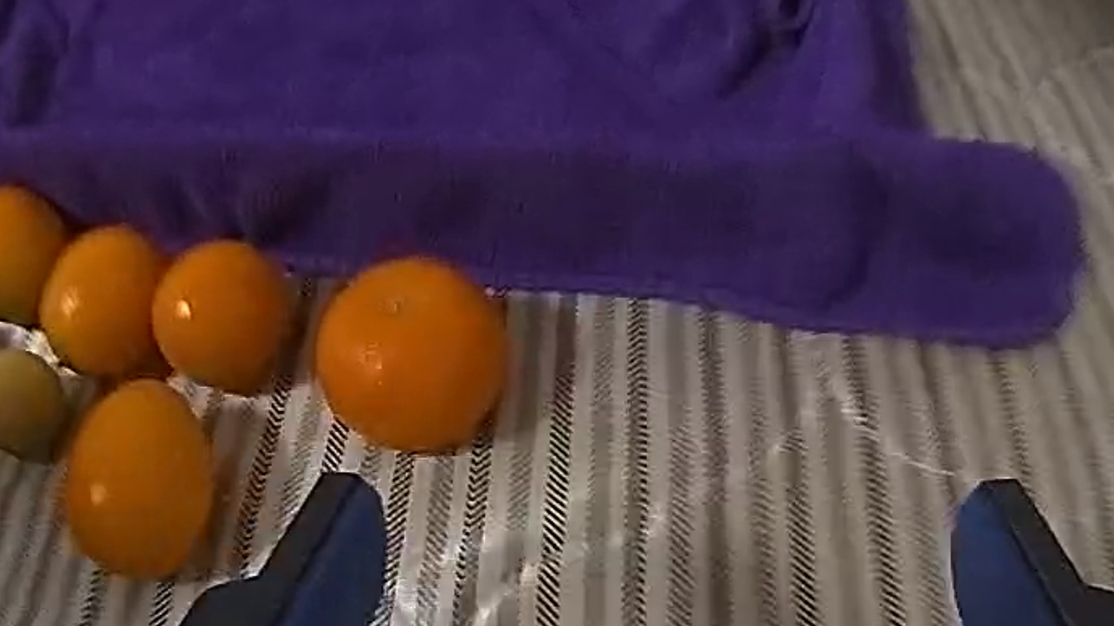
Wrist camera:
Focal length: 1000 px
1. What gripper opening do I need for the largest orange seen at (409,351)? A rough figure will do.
I'd put it at 4 centimetres.
